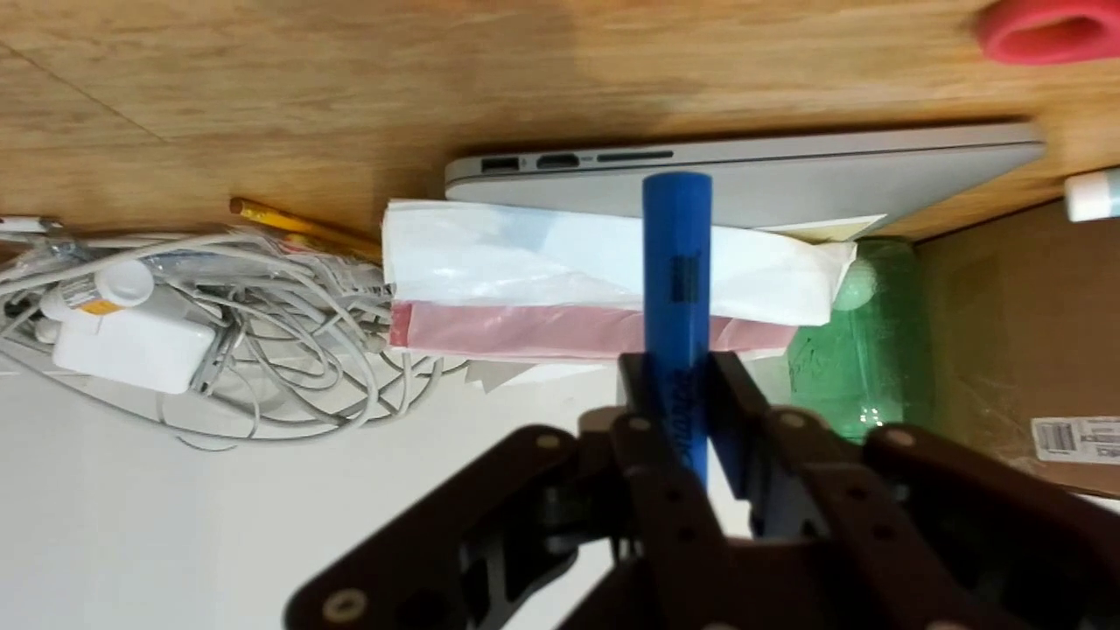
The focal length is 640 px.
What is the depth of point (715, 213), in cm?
27.4
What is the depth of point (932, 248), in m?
0.46
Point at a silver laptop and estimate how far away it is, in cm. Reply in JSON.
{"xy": [861, 178], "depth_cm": 24.1}
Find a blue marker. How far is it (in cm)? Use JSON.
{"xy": [675, 191], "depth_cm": 15.9}
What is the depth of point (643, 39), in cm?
15.7
